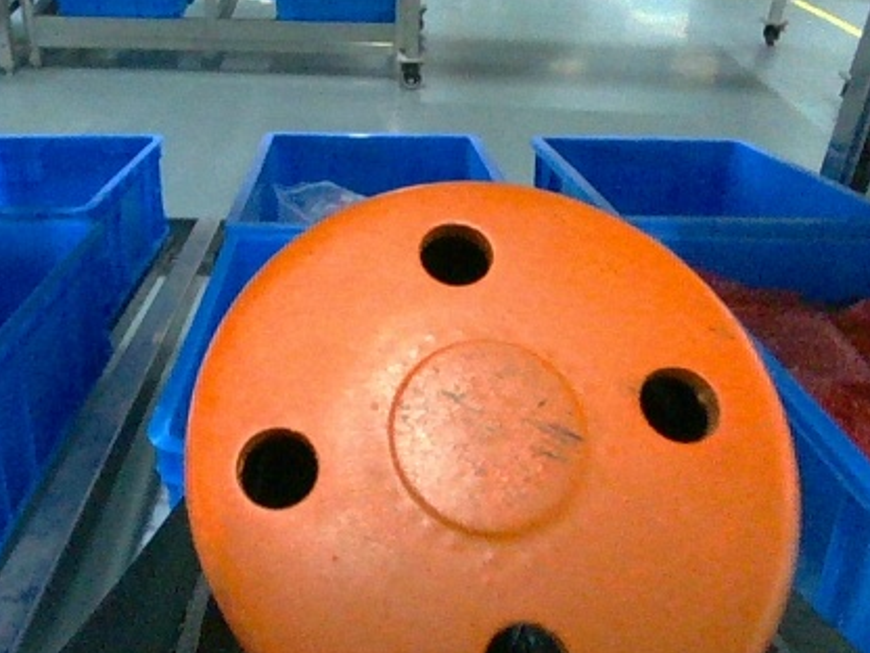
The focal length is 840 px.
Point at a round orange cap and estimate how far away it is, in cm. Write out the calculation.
Position in the image: (488, 457)
Endpoints: (187, 473), (795, 473)
Apparent span = 795 - 187 = 608 px
Actual span: about 4.8 cm
Distance from the camera = focal length * actual span / apparent span = 840 * 4.8 / 608 = 6.6 cm
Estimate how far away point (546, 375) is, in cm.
6.5
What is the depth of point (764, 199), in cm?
125.6
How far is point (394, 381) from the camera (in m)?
0.066
